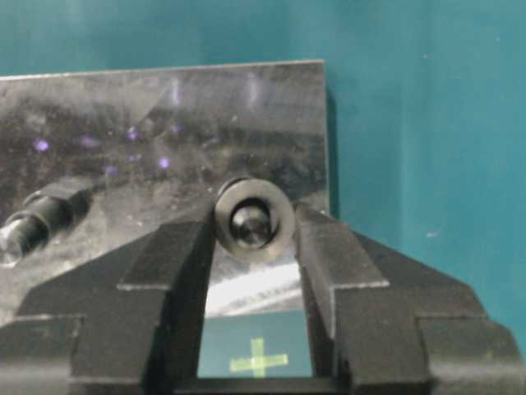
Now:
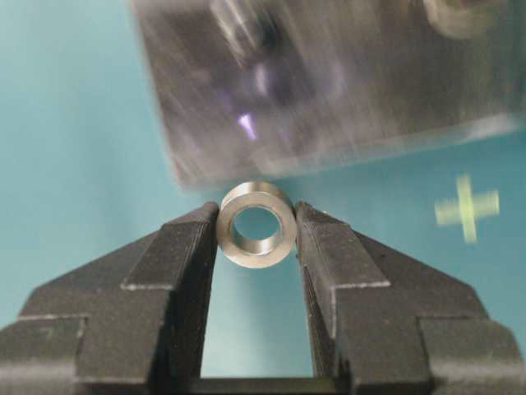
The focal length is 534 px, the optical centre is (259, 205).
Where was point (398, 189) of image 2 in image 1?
hidden
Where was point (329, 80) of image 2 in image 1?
hidden
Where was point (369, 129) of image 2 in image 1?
hidden
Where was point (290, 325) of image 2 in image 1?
out of view
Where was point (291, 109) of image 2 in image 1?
hidden
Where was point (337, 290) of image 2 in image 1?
on the gripper
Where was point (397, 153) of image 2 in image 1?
hidden
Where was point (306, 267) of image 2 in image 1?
on the gripper
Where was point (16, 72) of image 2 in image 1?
out of view
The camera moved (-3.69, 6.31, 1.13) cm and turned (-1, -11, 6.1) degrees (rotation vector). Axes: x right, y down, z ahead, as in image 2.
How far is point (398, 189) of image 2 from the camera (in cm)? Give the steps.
Match in image 1: hidden, so can't triangulate
Estimated depth ≈ 23.7 cm
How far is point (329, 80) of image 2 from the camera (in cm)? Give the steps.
Match in image 1: hidden, so can't triangulate
Estimated depth ≈ 20.1 cm
